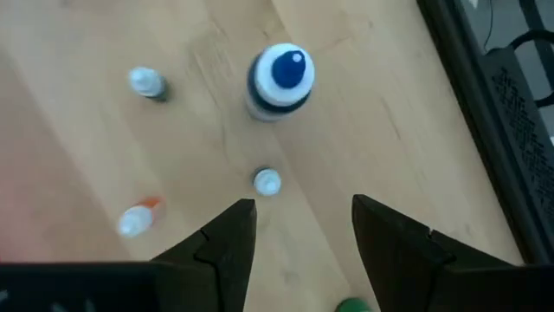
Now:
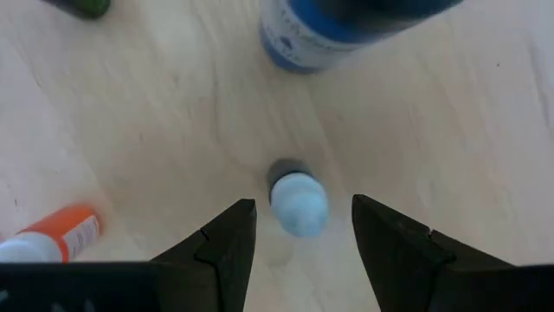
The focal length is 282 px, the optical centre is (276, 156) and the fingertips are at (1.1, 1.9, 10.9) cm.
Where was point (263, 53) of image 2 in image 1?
[248, 115]
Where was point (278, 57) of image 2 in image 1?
[256, 117]
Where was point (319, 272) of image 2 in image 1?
[287, 230]
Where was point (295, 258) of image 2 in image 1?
[272, 222]
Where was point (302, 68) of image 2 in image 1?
[268, 121]
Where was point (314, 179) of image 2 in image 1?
[276, 172]
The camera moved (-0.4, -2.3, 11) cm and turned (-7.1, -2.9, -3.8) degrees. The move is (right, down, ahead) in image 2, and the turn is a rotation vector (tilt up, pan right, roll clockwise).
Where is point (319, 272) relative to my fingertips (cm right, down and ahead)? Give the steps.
In image 1: (287, 230)
Lens distortion: small
Corrected for the turn = (287, 230) rotated by (7.1, 2.9, 3.8) degrees = (297, 195)
Disparity in y = 195 - 272 = -77 px
Pixels from centre = 195 - 156 = 39 px
Depth = (focal length × move down - pixels from centre × move ahead) / disparity = (282 × (-2.3) - 39 × 11) / (-77) = (-648.6 - 429) / (-77) = -1077.6 / (-77) = 14.0 cm
Right of the camera = (x - centre x) × depth / focal length = (319 - 276) × 14.0 / 282 = 2.1 cm
Down from the camera = (y - centre y) × depth / focal length = (272 - 156) × 14.0 / 282 = 5.8 cm
Offset = (right, down, depth) - fingertips = (2.1, 5.8, 14.0) - (1.1, 1.9, 10.9) = (1.0, 3.9, 3.1) cm
Would closing now pinch that exact spot? no
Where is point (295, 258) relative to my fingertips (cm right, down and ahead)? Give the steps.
In image 1: (272, 222)
Lens distortion: small
Corrected for the turn = (272, 222) rotated by (7.1, 2.9, 3.8) degrees = (283, 186)
Disparity in y = 186 - 258 = -72 px
Pixels from centre = 186 - 156 = 30 px
Depth = (focal length × move down - pixels from centre × move ahead) / disparity = (282 × (-2.3) - 30 × 11) / (-72) = (-648.6 - 330) / (-72) = -978.6 / (-72) = 13.6 cm
Right of the camera = (x - centre x) × depth / focal length = (295 - 276) × 13.6 / 282 = 0.9 cm
Down from the camera = (y - centre y) × depth / focal length = (258 - 156) × 13.6 / 282 = 4.9 cm
Offset = (right, down, depth) - fingertips = (0.9, 4.9, 13.6) - (1.1, 1.9, 10.9) = (-0.2, 3.0, 2.7) cm
Would closing now pinch that exact spot? no
